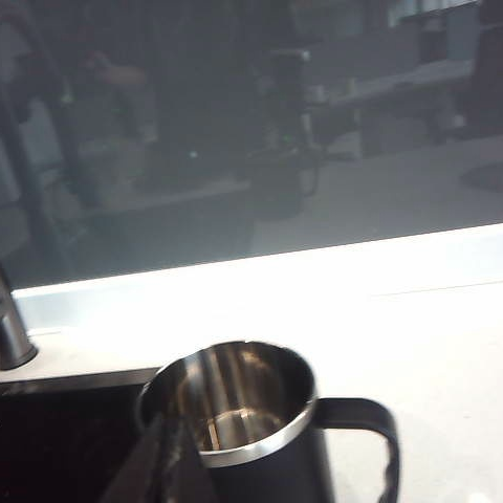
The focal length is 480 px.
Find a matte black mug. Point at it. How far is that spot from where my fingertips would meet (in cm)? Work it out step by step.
Where the fingertips would meet: at (173, 435), depth ≈ 9.6 cm
Matte black mug: at (245, 395), depth ≈ 26.0 cm
Ahead = object depth − fingertip depth = 26.0 − 9.6 = 16.4 cm
Right of the fingertips ≈ 2.4 cm
Down from the fingertips ≈ 4.2 cm
Distance = √(ahead² + right² + down²) = √(16.4² + 2.4² + 4.2²) = 17.1 cm
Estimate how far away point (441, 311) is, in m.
0.45
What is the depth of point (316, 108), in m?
0.47
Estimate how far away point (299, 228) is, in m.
0.51
